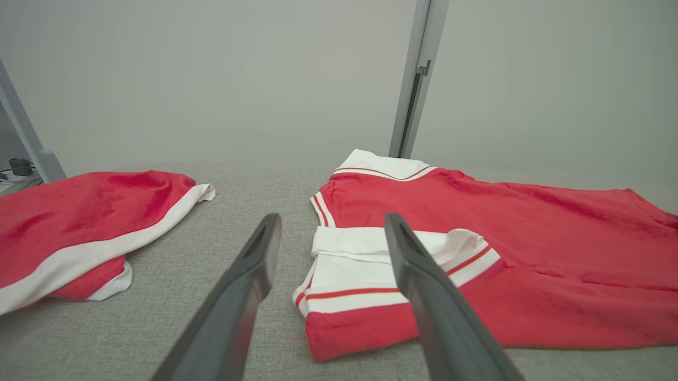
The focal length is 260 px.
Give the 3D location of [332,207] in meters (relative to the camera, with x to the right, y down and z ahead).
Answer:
(-0.007, 0.005, 0.295)

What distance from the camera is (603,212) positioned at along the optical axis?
300 millimetres

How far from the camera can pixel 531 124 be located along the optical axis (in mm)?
700

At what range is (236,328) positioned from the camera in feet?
0.212

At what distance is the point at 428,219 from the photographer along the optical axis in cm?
28.5

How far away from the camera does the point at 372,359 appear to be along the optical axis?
6.51 inches

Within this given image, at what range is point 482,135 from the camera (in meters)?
0.716

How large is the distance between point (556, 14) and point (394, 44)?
376mm

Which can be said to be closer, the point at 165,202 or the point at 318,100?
the point at 165,202

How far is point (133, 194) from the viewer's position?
262mm

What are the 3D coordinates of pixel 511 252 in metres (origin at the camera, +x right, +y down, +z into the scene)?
(0.163, 0.048, 0.241)

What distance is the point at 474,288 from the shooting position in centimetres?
19.8

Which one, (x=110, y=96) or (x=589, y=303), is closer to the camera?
(x=589, y=303)

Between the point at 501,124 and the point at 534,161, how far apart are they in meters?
0.180

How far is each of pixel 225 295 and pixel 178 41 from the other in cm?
71.8

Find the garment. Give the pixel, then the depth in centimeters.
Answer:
(476,249), 21.0 centimeters

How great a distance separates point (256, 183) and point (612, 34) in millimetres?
897

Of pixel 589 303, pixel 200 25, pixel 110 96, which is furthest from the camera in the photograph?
pixel 110 96
